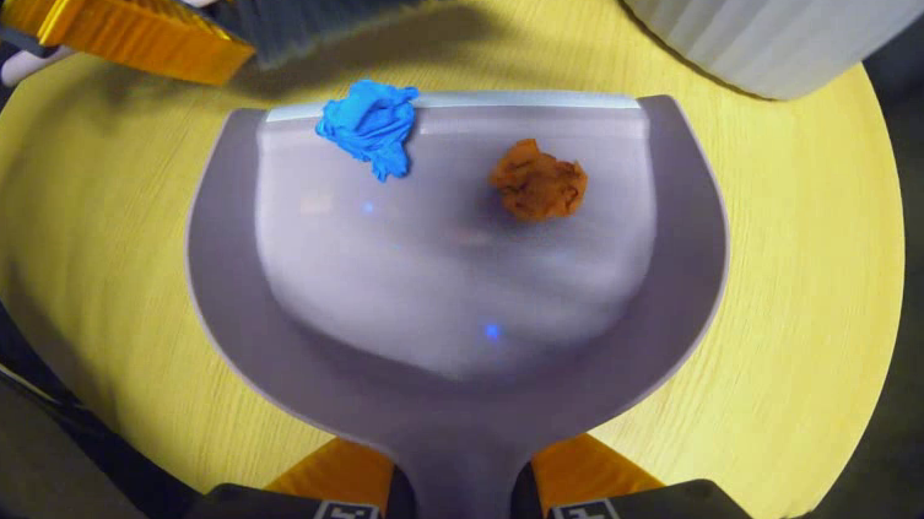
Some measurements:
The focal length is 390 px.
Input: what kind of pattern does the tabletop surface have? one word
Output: woodgrain
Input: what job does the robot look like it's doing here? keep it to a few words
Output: sweeping up crumpled scraps
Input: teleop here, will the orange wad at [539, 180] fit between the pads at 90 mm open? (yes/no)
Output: Yes
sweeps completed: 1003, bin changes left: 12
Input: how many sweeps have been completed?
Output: 1003 sweeps
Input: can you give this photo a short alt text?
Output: dustpan on a round table
